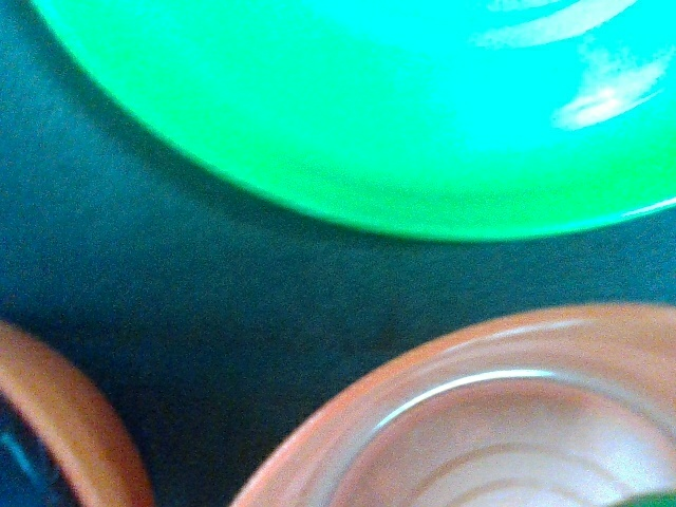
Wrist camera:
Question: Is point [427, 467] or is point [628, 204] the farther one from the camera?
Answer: Probably point [427, 467].

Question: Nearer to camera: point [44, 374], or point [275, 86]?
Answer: Point [44, 374], by the look of it.

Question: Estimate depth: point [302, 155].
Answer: 12.2 cm, roughly.

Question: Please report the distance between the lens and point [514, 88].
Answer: Roughly 12.7 cm.

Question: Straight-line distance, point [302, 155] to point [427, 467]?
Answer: Around 6.7 cm.

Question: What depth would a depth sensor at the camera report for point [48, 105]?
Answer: 13.1 cm, roughly.

